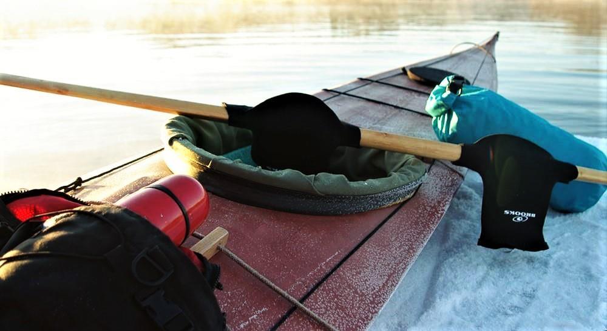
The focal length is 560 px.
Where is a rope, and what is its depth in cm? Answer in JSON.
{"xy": [377, 102], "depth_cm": 221.3}
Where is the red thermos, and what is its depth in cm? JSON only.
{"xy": [171, 205], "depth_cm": 88.4}
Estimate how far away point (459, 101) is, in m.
1.560
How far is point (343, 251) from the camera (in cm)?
114.1
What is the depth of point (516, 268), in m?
1.396
